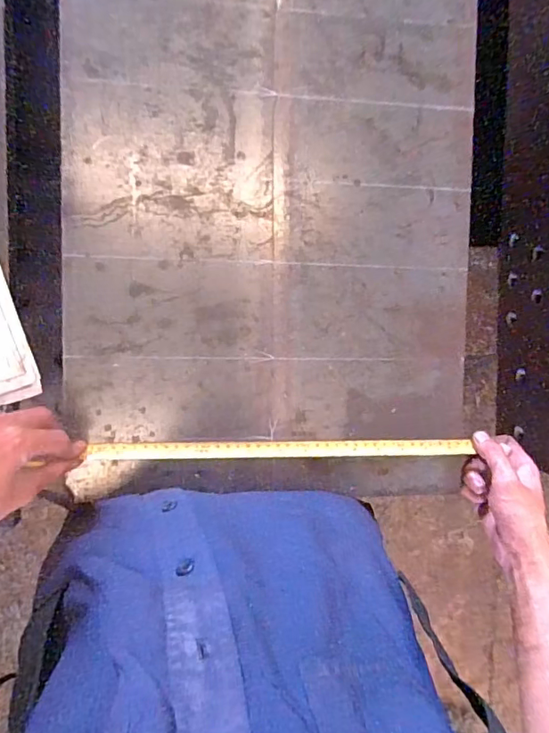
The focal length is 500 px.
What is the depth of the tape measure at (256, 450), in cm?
50.1
